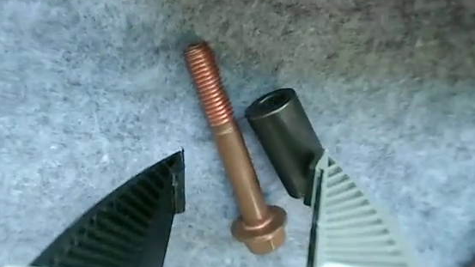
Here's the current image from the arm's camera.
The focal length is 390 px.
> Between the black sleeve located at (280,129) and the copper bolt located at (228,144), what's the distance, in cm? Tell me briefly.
The black sleeve located at (280,129) and the copper bolt located at (228,144) are 1.7 centimetres apart.
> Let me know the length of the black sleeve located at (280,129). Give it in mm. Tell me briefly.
The estimate for the length of the black sleeve located at (280,129) is 30 millimetres.
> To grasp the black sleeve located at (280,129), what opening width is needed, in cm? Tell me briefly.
To fit around the black sleeve located at (280,129), the fingers should spread 1.6 centimetres.
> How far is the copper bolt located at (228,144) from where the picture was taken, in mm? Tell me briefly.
The copper bolt located at (228,144) lies at roughly 122 millimetres from the camera.
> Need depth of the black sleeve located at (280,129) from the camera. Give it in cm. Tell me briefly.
The estimated depth of the black sleeve located at (280,129) from the camera is 11.6 centimetres.
